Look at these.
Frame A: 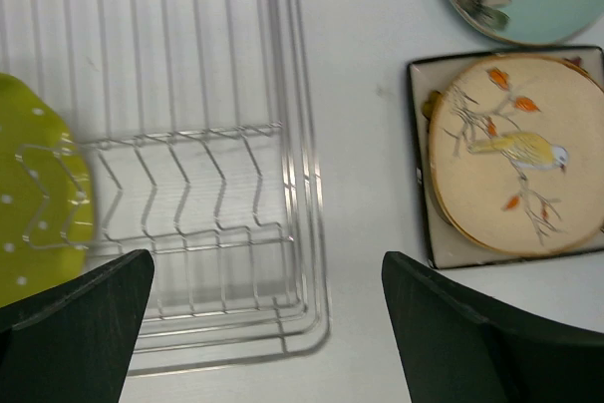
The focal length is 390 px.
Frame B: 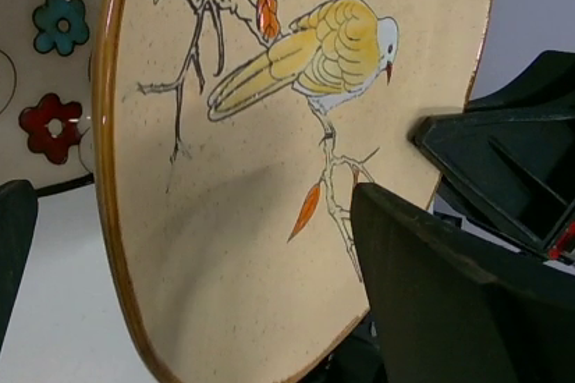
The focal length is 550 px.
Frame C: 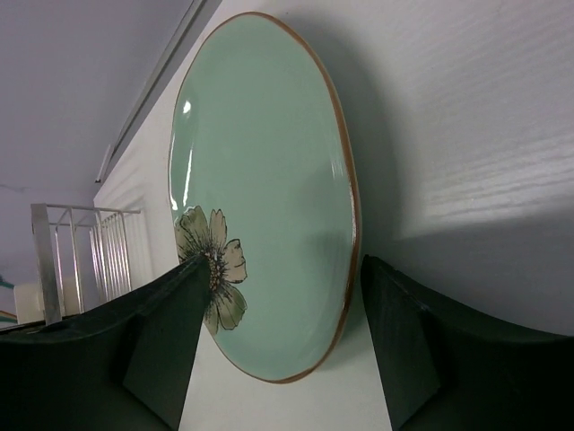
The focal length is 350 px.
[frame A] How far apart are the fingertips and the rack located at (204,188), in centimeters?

25.3

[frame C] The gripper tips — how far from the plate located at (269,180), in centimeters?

5.8

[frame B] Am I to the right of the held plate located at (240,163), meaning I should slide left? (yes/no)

no

